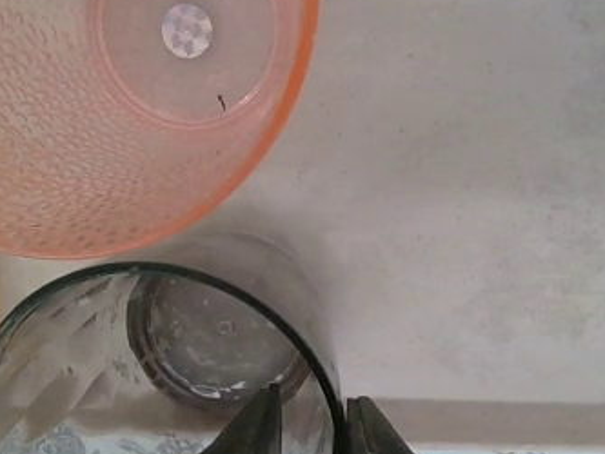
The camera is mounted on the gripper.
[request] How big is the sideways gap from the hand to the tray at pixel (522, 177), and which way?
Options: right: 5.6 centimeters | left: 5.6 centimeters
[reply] right: 5.6 centimeters
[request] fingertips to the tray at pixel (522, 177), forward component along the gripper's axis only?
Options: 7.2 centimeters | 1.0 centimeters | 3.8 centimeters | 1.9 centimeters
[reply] 7.2 centimeters
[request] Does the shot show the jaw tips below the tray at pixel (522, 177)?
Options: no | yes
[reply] yes
